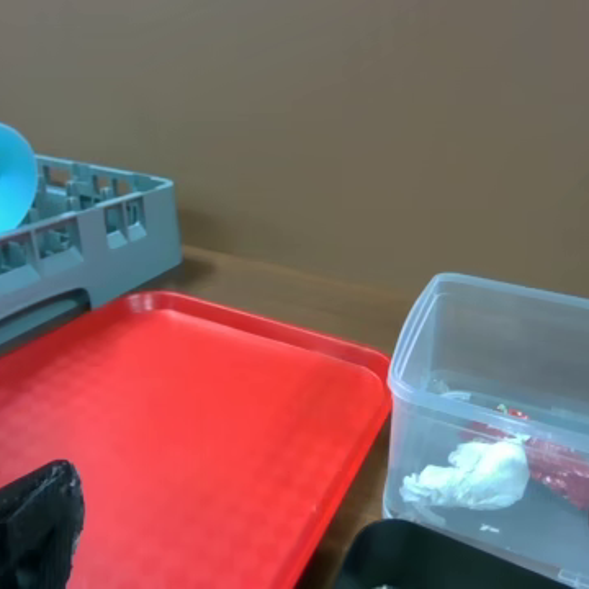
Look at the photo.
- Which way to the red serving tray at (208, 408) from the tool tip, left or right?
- Left.
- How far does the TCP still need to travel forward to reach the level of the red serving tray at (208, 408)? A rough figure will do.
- ~26 cm.
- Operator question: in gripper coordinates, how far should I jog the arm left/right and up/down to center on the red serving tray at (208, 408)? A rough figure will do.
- Left by 10 cm, down by 18 cm.
